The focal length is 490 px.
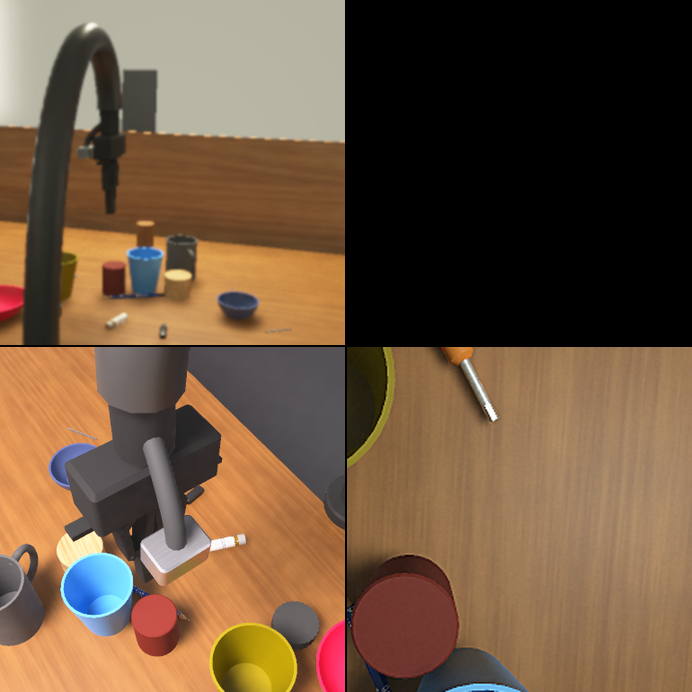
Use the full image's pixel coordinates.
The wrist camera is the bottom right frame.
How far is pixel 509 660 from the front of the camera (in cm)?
29.8

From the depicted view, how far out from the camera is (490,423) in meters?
0.285

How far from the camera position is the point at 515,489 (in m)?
0.291

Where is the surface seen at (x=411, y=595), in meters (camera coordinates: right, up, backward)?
(-0.050, -0.036, -0.221)

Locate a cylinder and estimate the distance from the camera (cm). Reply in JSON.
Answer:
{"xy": [405, 617], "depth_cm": 22.2}

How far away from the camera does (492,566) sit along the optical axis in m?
0.292

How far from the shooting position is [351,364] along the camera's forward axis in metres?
0.262

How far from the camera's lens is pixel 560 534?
29.8 centimetres

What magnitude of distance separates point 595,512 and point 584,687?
109mm

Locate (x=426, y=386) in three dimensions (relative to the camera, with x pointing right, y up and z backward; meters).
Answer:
(-0.053, 0.076, -0.277)

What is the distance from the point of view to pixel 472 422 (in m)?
0.283

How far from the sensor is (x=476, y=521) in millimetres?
288
